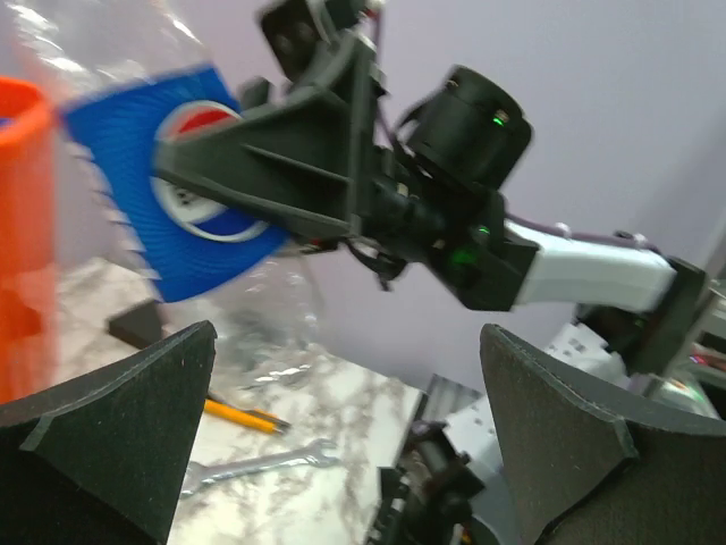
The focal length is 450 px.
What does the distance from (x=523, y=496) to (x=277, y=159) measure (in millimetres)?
148

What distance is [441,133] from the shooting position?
26.7 cm

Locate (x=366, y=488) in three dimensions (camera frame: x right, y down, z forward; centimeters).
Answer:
(0.0, 27.8, 58.6)

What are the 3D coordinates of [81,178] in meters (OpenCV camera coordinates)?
(-0.543, -0.189, 0.836)

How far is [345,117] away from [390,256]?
0.378ft

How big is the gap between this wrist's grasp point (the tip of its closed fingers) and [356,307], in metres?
0.664

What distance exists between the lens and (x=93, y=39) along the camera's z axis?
0.146 m

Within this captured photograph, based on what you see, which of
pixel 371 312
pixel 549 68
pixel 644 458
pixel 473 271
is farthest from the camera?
pixel 371 312

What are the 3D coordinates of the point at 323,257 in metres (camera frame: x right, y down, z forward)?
(-0.076, -0.037, 0.793)

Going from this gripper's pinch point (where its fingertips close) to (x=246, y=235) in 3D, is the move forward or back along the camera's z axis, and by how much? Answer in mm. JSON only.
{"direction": "forward", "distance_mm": 31}

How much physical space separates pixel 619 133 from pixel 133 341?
79.1cm

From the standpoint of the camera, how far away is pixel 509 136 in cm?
26.8

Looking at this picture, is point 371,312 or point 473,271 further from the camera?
point 371,312

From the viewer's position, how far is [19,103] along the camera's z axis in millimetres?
528

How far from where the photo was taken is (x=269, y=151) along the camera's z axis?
18.3cm

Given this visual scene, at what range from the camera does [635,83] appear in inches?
22.60

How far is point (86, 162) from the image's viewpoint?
0.153 metres

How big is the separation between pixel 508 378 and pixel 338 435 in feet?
1.903

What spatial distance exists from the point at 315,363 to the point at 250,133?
2.134 feet

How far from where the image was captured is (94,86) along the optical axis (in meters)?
0.144

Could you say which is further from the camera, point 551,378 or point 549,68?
point 549,68

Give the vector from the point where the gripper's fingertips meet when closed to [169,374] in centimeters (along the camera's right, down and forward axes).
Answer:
(-4.5, 0.6, -3.4)

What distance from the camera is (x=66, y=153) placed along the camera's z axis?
794mm

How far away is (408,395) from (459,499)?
31.7cm

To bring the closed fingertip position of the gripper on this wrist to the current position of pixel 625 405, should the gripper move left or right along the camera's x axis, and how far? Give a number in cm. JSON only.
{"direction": "right", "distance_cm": 5.4}

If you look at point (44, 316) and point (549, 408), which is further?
point (44, 316)

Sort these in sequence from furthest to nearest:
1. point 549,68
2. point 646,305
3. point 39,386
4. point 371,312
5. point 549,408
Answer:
point 371,312 > point 549,68 > point 39,386 > point 646,305 > point 549,408
